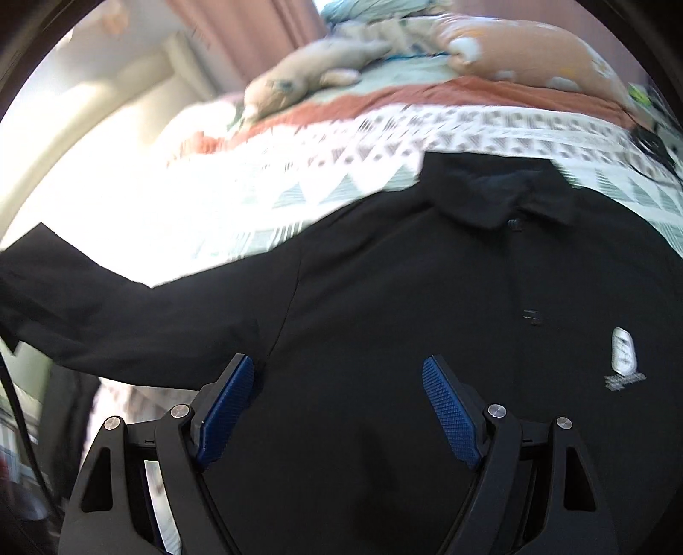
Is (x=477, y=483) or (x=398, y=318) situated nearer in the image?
(x=477, y=483)

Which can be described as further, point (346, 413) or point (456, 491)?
point (346, 413)

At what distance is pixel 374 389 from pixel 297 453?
0.075m

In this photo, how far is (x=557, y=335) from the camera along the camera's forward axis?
159 millimetres

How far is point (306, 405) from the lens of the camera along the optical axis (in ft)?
0.636

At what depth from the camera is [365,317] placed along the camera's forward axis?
223mm

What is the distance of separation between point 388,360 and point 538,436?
0.476 ft

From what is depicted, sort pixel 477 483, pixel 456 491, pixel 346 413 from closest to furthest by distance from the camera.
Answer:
pixel 477 483 < pixel 456 491 < pixel 346 413

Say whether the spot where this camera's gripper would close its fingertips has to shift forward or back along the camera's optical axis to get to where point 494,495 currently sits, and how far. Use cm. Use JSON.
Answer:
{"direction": "back", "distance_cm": 9.1}

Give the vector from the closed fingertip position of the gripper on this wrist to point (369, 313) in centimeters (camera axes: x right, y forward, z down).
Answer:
(2.6, 9.4, -1.7)

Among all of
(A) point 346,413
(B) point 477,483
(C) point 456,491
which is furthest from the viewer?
(A) point 346,413

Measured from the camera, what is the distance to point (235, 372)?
0.304 feet

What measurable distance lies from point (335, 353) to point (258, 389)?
7.4cm

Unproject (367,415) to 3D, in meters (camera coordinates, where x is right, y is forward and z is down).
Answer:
(0.022, 0.177, 0.090)

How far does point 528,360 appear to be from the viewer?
0.159 meters

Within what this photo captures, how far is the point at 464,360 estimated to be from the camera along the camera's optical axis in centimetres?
17.8

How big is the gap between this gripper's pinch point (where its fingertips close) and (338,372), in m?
0.080

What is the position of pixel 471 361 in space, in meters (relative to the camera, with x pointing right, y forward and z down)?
(0.099, 0.175, 0.053)

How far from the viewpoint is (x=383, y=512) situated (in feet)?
0.415

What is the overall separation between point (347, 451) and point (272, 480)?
0.062 m

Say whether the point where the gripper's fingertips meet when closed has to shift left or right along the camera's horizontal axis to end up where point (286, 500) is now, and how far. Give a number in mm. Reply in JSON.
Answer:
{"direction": "left", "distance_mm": 37}

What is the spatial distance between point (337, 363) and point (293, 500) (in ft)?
0.373

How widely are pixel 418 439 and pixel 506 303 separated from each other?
5.05 inches

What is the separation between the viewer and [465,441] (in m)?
0.065

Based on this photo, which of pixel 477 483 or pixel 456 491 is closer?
pixel 477 483

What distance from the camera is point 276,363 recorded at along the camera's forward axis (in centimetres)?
22.4

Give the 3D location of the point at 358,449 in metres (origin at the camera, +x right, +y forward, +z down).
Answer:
(0.015, 0.162, 0.110)
